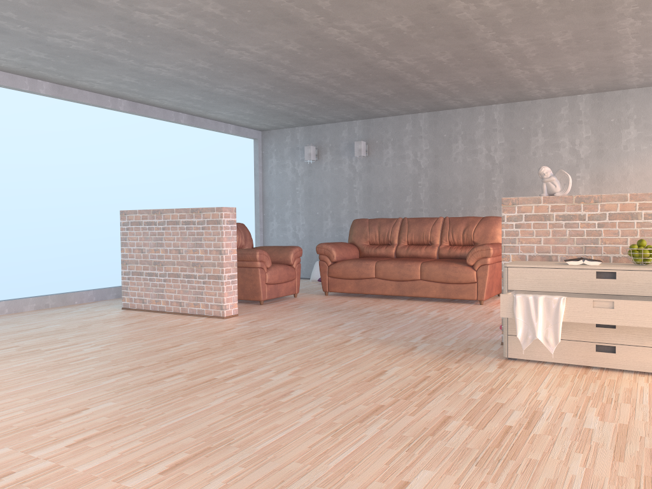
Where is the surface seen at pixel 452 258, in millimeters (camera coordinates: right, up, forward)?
(1519, -172, 6787)

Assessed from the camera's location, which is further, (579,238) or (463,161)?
(463,161)

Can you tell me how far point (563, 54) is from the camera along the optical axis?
17.6 ft

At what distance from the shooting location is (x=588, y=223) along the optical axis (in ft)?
12.3

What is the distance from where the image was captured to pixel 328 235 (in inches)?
352

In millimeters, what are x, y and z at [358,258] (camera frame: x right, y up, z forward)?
(397, -177, 6974)

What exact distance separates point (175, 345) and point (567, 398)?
268cm

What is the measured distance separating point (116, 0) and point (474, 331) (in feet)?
12.0

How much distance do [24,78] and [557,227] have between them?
543cm

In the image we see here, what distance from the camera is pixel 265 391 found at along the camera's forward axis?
2988 mm

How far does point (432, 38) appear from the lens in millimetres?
4860

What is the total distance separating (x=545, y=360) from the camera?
348 cm

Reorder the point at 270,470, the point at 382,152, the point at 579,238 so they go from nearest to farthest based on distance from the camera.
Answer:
the point at 270,470 < the point at 579,238 < the point at 382,152

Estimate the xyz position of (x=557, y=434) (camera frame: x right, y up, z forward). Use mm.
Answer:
(955, -784, 2330)

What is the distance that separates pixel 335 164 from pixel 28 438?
695cm

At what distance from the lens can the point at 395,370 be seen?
339 centimetres

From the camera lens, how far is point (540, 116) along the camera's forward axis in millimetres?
7308

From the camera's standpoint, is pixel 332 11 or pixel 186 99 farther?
pixel 186 99

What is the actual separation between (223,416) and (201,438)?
27cm

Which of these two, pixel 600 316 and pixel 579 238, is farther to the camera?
pixel 579 238

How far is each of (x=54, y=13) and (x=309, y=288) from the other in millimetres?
4718

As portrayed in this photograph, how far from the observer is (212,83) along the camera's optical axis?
6.28 m

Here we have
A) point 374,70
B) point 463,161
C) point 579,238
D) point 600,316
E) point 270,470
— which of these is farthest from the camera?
point 463,161
